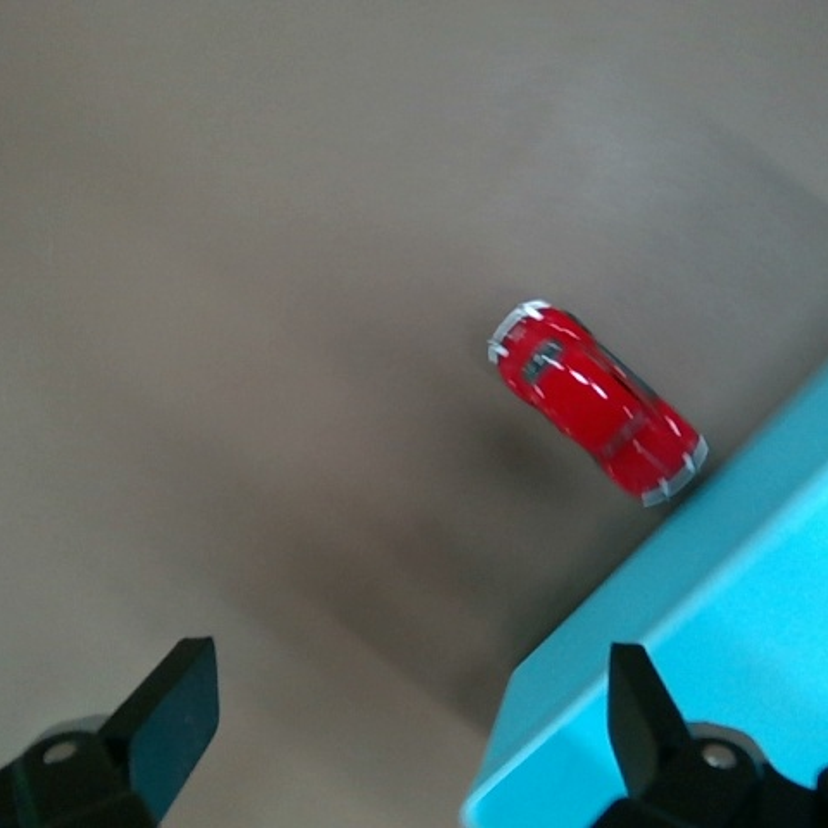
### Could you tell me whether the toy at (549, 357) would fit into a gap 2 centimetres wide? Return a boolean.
false

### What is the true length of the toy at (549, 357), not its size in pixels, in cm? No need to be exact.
My estimate is 12 centimetres.

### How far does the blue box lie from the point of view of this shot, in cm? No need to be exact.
Looks like 35 centimetres.

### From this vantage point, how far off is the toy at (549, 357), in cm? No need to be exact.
The depth is 31 centimetres.

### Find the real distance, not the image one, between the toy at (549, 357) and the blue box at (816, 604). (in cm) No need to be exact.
I get 20 centimetres.

